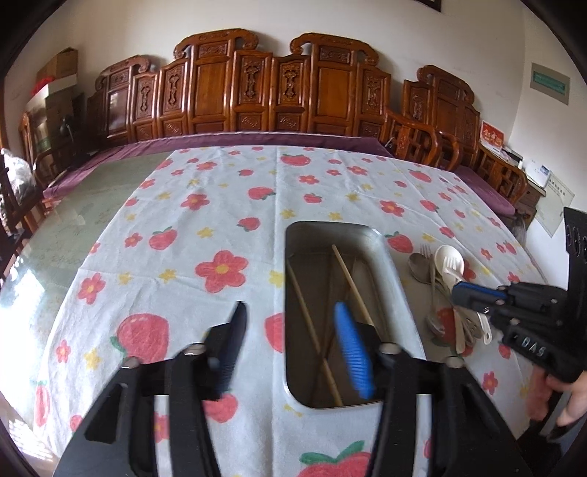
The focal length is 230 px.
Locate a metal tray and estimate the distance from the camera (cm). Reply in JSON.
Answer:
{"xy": [382, 257], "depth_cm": 26.2}

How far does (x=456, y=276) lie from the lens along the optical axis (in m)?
0.272

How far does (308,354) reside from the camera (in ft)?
0.692

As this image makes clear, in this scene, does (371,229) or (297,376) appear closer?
(297,376)

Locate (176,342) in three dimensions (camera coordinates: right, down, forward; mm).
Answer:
(-125, 100, 204)

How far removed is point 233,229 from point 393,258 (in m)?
0.250

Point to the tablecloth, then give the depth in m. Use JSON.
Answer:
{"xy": [220, 220], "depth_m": 0.355}

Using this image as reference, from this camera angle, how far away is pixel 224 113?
1.079 metres

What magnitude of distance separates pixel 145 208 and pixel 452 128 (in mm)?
1740

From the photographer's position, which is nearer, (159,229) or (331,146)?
(159,229)

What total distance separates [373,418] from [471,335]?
0.174 m

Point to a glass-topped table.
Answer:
[92,206]

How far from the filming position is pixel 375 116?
1.107 m

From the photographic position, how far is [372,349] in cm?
7.9

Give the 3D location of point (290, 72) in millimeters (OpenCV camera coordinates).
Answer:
(-16, -993, 979)

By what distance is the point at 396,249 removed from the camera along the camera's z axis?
33.5 cm

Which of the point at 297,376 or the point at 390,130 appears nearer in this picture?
the point at 297,376

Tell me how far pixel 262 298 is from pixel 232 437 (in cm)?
15.9

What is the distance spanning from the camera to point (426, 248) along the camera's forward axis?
0.344 meters

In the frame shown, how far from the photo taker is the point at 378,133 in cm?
116.6
